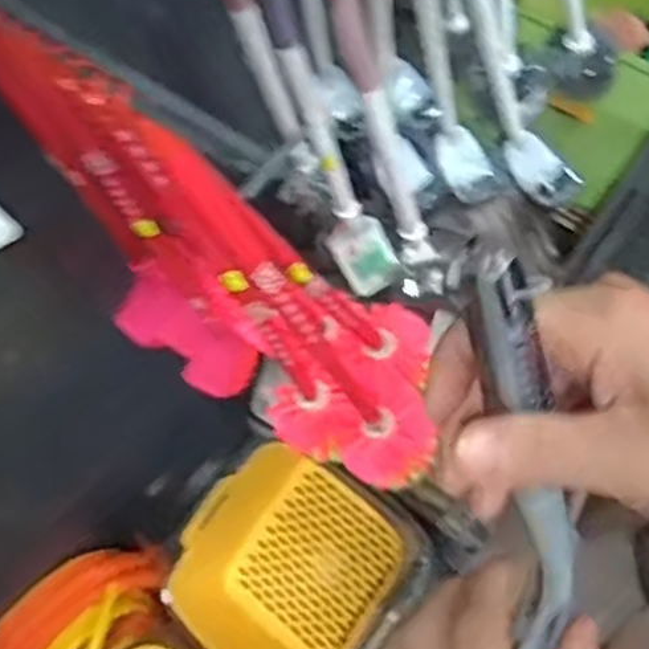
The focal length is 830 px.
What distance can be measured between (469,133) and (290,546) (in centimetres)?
57.6

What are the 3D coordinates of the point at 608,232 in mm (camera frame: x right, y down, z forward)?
(370, -117, 1027)

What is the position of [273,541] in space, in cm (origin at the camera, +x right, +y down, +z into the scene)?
(-5.0, 26.2, 115.0)

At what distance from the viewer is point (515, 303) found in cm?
27.0

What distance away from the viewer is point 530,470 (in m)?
0.281

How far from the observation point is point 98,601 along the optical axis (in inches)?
48.23

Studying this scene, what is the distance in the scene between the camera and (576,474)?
11.18 inches

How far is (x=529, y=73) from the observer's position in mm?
875

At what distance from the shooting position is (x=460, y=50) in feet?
2.832

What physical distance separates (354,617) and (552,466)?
88.6 cm

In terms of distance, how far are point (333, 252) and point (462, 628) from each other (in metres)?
0.639

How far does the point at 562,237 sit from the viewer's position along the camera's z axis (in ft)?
3.965

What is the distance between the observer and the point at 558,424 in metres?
0.280

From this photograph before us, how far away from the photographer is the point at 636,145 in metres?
1.151

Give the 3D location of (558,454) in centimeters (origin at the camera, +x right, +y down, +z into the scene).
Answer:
(8.0, 4.3, 28.1)

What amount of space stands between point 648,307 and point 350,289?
26.92 inches
